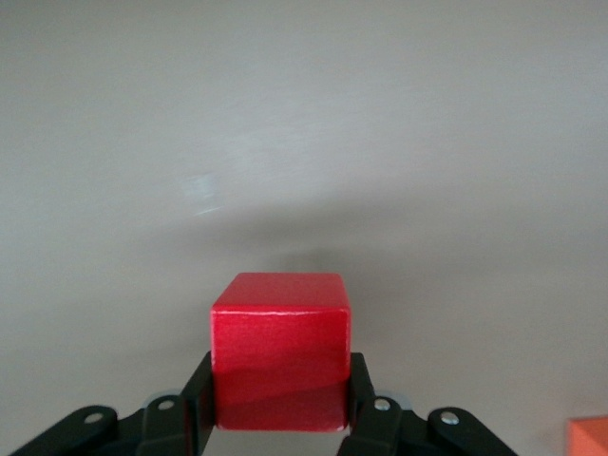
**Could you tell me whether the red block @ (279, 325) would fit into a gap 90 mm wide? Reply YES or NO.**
YES.

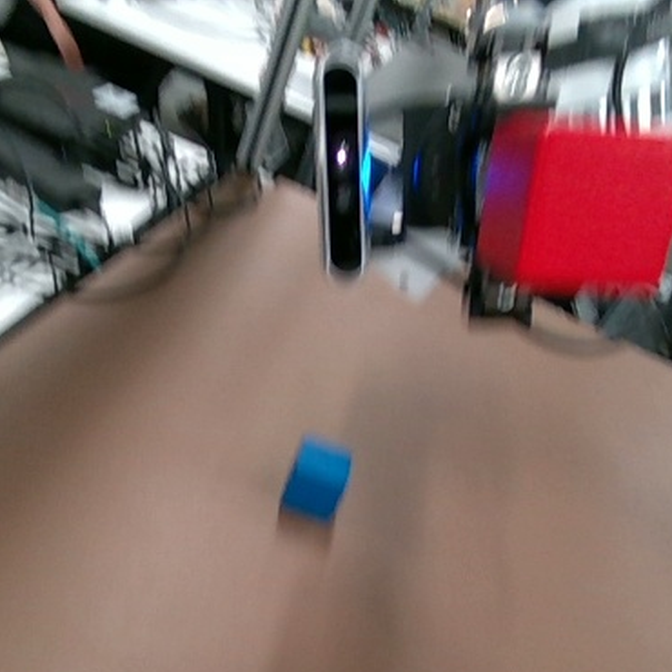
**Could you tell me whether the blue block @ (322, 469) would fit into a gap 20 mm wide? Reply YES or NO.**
NO.

